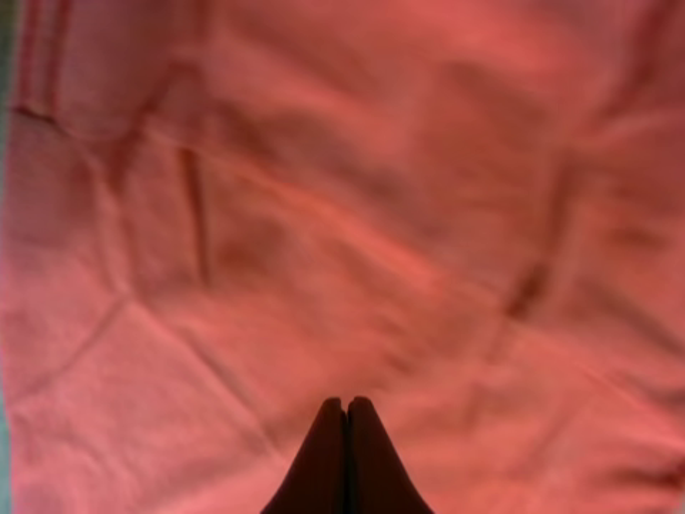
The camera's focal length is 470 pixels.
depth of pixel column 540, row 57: 9.8 cm
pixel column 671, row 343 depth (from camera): 12.5 cm
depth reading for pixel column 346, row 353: 12.7 cm
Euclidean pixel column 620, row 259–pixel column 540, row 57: 5.4 cm
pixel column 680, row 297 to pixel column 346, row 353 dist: 9.0 cm
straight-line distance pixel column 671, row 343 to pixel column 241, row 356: 11.8 cm
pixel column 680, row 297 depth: 11.9 cm
